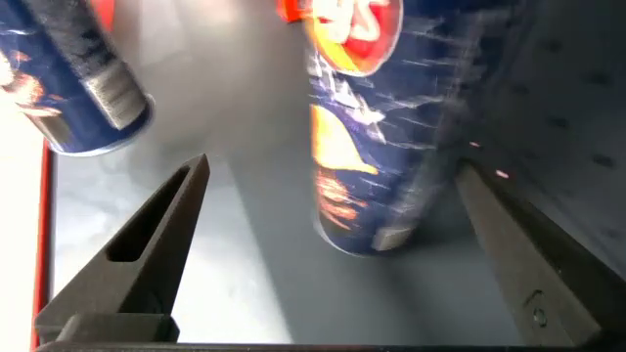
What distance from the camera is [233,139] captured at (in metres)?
0.292

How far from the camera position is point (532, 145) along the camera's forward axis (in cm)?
17.9

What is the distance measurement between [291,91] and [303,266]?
18.0 centimetres

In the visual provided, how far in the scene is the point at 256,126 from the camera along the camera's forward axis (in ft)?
0.984

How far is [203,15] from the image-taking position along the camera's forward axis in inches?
16.30

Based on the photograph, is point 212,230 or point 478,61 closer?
point 478,61

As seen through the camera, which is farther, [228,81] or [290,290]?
[228,81]

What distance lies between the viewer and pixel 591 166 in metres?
0.156

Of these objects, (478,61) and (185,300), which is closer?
(478,61)

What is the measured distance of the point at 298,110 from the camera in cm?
30.9

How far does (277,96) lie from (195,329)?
0.713 ft

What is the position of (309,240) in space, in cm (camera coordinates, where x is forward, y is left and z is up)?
(23.5, 0.2, -4.8)

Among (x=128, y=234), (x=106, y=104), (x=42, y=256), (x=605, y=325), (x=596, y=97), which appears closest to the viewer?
(x=605, y=325)

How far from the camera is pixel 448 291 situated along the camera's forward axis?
21.0 centimetres

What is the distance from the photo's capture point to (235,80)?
1.109 ft

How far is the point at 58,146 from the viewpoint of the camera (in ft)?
0.614

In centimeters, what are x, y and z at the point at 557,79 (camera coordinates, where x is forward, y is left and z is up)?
(15.5, -12.0, 4.7)

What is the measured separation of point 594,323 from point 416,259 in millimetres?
166

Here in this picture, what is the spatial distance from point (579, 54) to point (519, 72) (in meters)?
0.029

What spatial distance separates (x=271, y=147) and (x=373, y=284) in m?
0.143

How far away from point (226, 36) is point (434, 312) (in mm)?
363

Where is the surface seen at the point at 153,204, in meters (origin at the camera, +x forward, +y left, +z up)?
(0.090, 0.045, -0.009)

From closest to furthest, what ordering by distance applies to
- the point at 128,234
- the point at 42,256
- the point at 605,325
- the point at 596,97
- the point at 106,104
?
the point at 605,325
the point at 128,234
the point at 596,97
the point at 106,104
the point at 42,256
